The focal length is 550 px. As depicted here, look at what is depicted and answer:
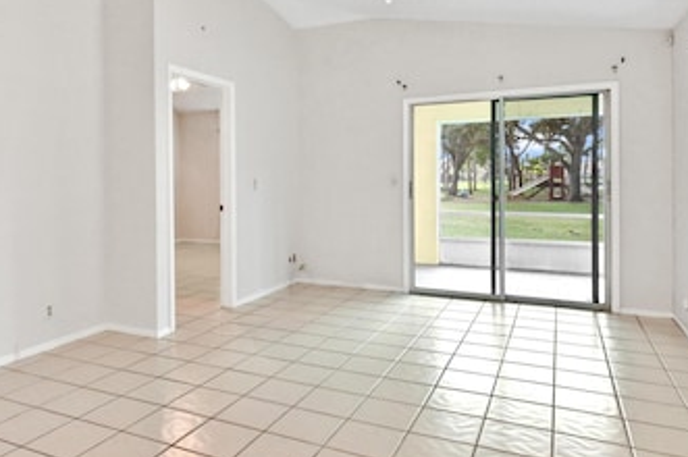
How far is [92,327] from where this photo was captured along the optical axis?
4117 millimetres

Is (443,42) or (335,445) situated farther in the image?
(443,42)

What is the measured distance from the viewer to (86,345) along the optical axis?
3.85 metres

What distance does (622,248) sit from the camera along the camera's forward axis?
5177 millimetres

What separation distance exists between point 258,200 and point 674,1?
148 inches

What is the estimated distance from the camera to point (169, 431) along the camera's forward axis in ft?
8.69

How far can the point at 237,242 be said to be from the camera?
17.0 ft

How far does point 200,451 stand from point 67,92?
2.76 metres

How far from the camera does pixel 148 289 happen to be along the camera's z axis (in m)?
4.09

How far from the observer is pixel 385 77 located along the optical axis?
19.2 ft

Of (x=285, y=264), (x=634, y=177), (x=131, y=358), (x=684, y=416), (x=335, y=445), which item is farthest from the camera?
(x=285, y=264)

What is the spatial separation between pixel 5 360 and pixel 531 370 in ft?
11.2

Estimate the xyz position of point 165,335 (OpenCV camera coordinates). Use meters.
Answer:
(-1.40, 0.82, 4.14)

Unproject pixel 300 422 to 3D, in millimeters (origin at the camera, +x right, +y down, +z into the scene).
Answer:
(-241, 969, 2809)

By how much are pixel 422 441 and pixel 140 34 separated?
3.39m

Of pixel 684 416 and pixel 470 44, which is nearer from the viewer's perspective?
pixel 684 416

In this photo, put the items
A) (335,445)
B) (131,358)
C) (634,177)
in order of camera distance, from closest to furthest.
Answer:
(335,445), (131,358), (634,177)

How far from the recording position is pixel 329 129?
20.2 ft

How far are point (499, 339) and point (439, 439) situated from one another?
1796 millimetres

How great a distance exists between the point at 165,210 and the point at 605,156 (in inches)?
154

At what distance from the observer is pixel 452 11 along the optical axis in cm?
505

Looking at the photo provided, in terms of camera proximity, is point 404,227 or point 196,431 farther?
point 404,227

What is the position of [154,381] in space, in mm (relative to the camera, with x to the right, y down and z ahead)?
(-1164, 917, 3266)
